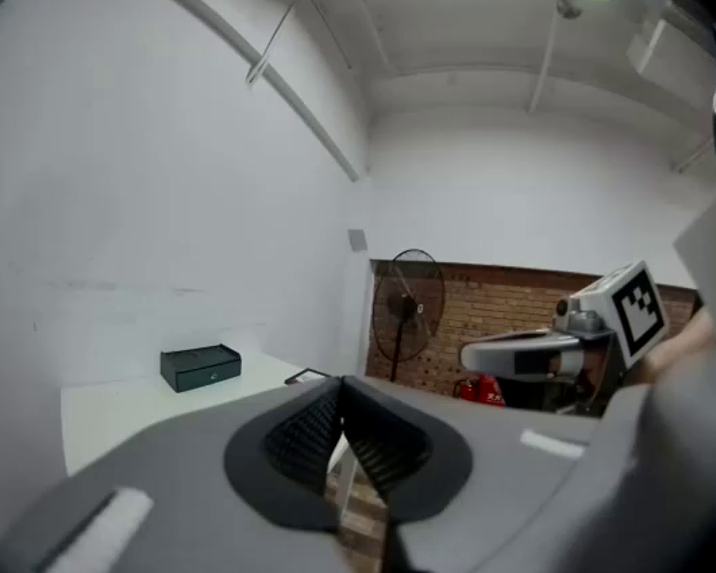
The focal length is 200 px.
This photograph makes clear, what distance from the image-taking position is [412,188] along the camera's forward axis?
67.64 inches

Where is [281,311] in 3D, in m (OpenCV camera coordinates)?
(-0.400, 0.135, 1.021)

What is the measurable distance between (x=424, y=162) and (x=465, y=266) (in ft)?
3.336

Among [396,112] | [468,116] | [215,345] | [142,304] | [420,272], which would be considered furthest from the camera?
[396,112]

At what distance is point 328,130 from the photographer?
1161 mm

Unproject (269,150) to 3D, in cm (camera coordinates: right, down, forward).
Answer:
(-41.4, -66.5, 81.6)

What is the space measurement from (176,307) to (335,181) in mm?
1357

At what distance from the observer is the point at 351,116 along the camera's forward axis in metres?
1.468

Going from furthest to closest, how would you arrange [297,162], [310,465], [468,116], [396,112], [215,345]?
[396,112]
[468,116]
[297,162]
[215,345]
[310,465]

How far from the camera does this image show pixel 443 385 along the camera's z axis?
1.678 m

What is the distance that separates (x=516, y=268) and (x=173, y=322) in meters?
2.211

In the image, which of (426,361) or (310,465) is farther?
(426,361)

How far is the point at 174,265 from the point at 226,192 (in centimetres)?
34.6

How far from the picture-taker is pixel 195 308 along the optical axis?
0.581 metres

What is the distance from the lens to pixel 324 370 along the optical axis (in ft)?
4.976

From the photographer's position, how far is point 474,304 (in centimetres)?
167.3

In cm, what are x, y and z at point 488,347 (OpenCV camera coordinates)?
(10.9, 5.1, 15.5)

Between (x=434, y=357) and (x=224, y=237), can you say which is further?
(x=434, y=357)

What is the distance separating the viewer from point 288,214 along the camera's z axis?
3.287ft

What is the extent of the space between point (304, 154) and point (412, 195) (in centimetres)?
103.1

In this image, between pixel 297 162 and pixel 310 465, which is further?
pixel 297 162

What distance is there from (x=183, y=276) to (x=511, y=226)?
6.919 feet

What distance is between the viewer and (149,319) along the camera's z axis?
430mm
